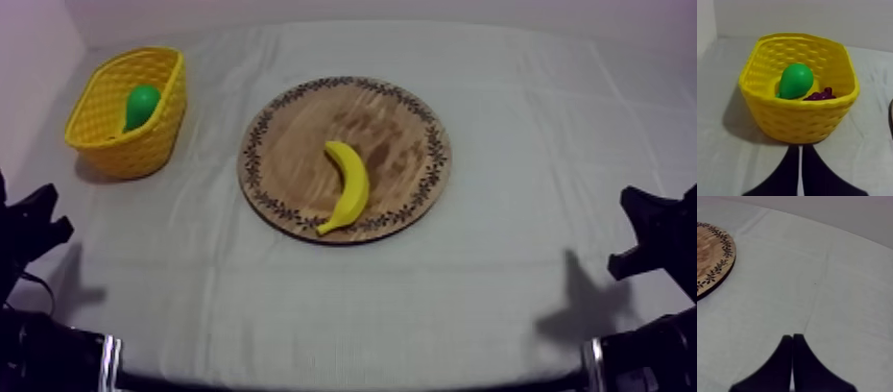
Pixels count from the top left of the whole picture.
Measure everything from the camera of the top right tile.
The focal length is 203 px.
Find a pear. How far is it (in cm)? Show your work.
Pixel: (796, 81)
Edge pixels: (781, 78), (811, 85)
Span in the image = sqrt((811 - 781)^2 + (85 - 78)^2) = 31 px
Actual span ≈ 6.5 cm
Distance from the camera = focal length * actual span / span in the image = 203 * 6.5 / 31 = 42.6 cm
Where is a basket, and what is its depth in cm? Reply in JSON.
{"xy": [798, 122], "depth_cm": 29.2}
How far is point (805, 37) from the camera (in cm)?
44.1
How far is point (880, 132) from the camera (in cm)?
36.8
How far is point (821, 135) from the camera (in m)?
0.329
